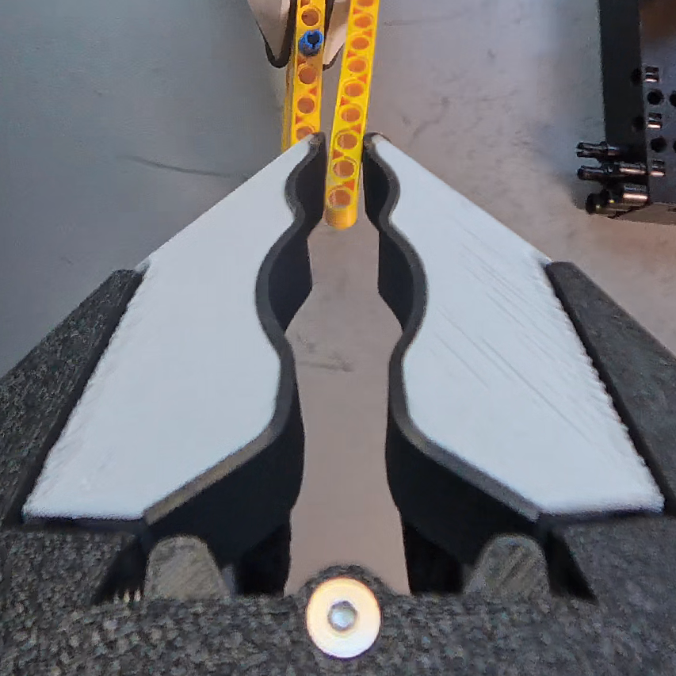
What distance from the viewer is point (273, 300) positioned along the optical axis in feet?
0.311

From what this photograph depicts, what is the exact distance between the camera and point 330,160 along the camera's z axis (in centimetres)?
13.9

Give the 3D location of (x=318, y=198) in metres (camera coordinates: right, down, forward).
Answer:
(-0.004, -0.029, 0.124)

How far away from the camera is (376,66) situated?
0.676 feet

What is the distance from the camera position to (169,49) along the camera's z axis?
0.197 meters

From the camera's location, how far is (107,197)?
194 mm

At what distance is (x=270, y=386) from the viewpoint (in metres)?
0.080

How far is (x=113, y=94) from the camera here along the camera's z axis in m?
0.194

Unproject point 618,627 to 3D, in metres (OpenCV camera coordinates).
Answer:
(0.023, 0.022, 0.057)

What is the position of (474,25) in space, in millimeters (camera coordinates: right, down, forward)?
(49, -114, 211)

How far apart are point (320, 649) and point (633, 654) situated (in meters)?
0.024

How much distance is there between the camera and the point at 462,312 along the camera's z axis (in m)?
0.089

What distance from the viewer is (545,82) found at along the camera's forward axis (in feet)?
0.704
